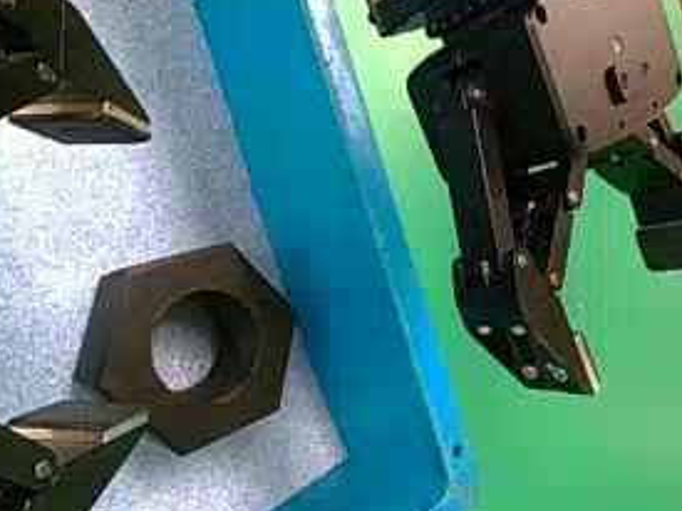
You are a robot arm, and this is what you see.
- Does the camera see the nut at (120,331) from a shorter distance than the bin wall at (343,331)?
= Yes.
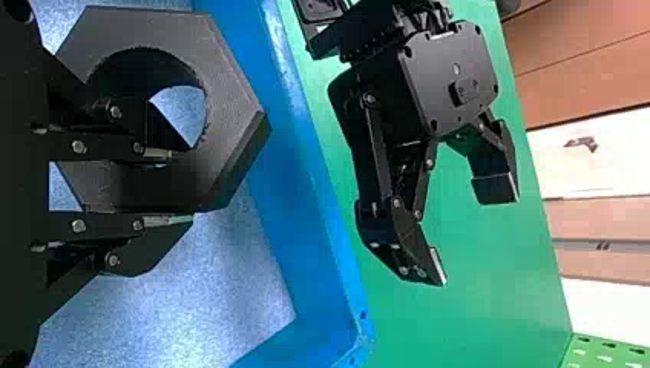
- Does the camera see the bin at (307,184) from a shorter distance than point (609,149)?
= Yes.
